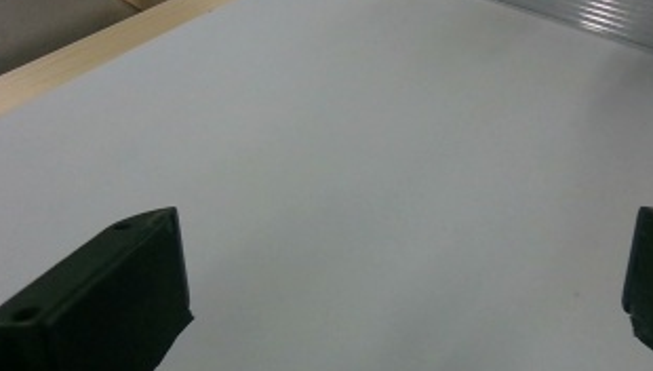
Question: How far is the ribbed stand at pixel [607, 5] from me, looking through this camera?
Answer: It's 34.8 cm away.

Question: Pixel [13, 131] vs pixel [635, 359]: how much deeper into the scene is the first?
Answer: Approximately 14.2 cm.

Question: what is distance of pixel [239, 102] to the camera
Answer: The camera is 31.6 cm from pixel [239, 102].

Question: Length of the straight line joining the ribbed stand at pixel [607, 5] and pixel [588, 87]?
Answer: 11.2 cm

Question: Compare the depth of pixel [508, 228] and pixel [588, 87]. Which is farther?
Answer: Pixel [588, 87] sits farther back.

Question: how far pixel [508, 228] from pixel [635, 359]
Answer: I get 7.8 cm.

